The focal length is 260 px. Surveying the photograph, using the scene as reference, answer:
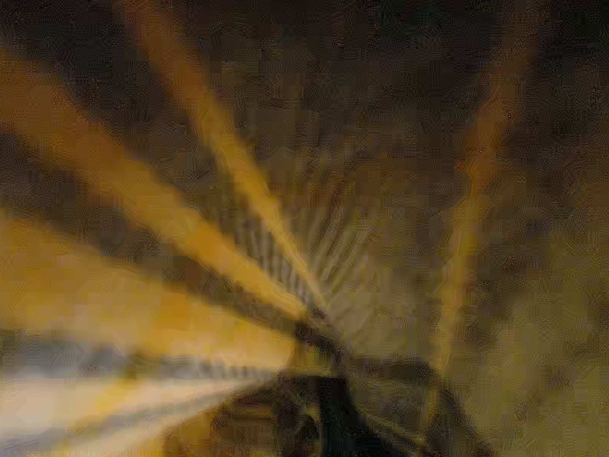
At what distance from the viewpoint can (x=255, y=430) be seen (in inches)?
3.32

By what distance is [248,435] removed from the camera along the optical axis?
0.267 ft

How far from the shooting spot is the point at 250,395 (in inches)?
3.55

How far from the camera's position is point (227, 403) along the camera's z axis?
0.070 metres

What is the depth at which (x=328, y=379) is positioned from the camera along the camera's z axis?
3.35 inches

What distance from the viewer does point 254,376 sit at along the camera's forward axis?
90mm

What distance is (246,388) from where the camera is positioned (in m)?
0.080

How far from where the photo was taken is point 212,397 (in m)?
0.090
